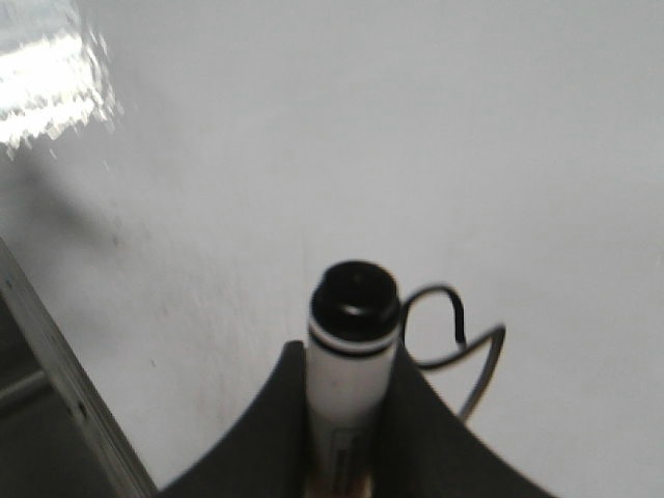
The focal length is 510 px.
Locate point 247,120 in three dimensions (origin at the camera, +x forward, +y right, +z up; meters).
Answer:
(0.278, -0.048, 0.064)

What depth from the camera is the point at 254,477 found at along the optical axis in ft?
0.213

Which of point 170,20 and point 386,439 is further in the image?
point 170,20

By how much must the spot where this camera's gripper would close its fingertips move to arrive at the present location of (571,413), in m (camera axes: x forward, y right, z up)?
(0.057, 0.079, -0.028)

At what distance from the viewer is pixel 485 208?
0.204m

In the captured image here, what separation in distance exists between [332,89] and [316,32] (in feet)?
0.125

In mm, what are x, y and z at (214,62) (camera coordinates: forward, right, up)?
(303, -72, 104)

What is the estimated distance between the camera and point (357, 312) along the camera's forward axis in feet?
0.248

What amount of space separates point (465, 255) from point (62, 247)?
25.4 cm

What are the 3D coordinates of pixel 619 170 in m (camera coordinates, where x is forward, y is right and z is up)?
(0.184, 0.102, 0.024)

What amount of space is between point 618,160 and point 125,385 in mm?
254

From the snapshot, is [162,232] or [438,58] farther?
[162,232]

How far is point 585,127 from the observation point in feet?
0.635

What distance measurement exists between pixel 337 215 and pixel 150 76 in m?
0.177

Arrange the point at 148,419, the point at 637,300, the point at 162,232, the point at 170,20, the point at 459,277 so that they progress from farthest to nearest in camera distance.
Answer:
the point at 170,20
the point at 162,232
the point at 148,419
the point at 459,277
the point at 637,300

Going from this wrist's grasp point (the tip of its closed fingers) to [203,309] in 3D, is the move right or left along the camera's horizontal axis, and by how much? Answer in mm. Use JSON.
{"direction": "left", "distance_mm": 68}

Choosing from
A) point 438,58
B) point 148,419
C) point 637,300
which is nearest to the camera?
point 637,300

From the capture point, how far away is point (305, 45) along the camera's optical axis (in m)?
0.272

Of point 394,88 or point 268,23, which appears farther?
point 268,23

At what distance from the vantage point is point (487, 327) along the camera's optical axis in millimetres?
194

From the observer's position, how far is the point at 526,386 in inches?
7.20

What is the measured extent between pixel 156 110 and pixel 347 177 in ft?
0.490

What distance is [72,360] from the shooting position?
0.287m

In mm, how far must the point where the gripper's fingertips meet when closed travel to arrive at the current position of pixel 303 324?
115

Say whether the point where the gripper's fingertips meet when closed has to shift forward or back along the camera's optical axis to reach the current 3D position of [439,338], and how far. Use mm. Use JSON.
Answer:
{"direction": "forward", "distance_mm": 85}

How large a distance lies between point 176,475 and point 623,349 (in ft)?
0.657

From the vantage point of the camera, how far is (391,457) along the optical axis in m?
0.071
